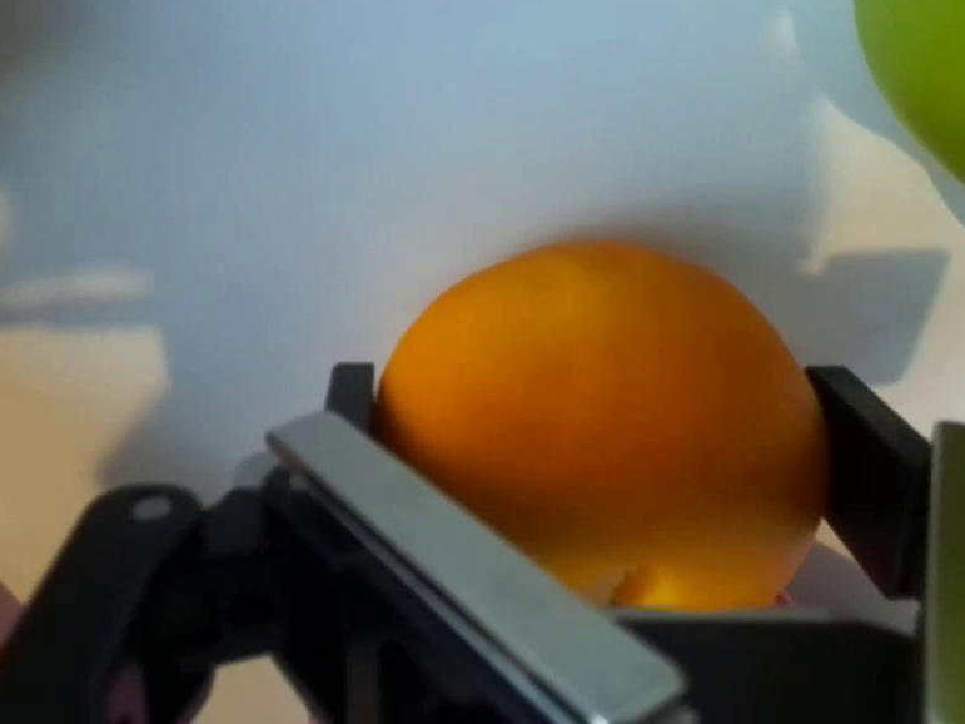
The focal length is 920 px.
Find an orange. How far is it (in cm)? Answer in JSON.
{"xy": [596, 402], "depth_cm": 12.9}
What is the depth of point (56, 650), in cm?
8.5
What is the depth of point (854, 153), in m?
0.17
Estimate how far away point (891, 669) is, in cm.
8.8
